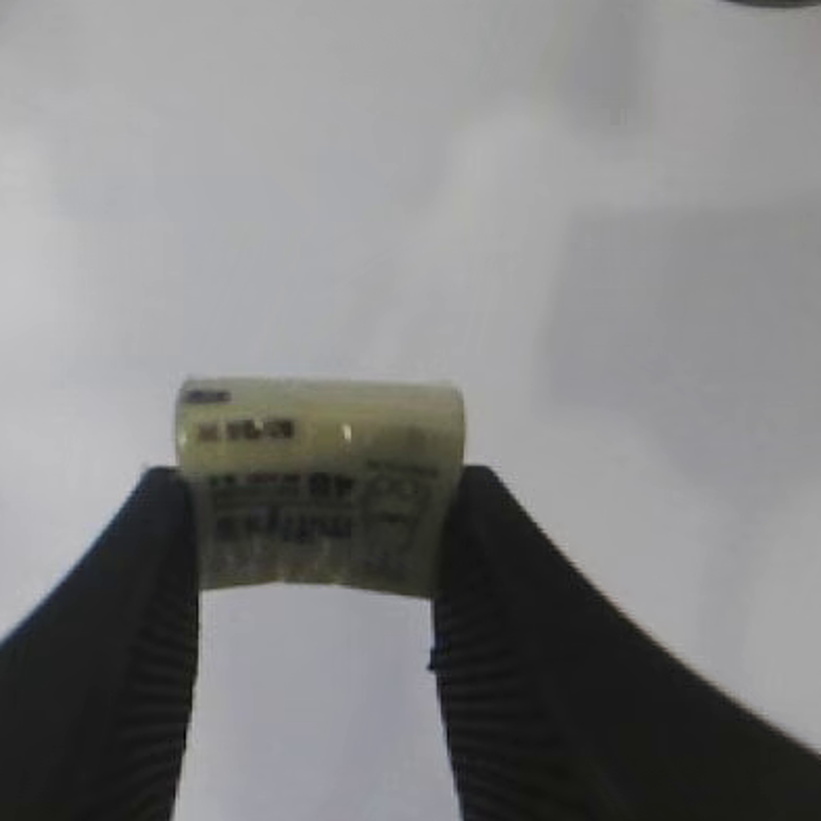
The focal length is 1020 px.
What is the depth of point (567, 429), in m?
0.21
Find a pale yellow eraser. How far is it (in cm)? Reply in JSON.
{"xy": [318, 485], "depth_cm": 11.3}
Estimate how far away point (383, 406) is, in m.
0.12
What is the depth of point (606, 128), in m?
0.20
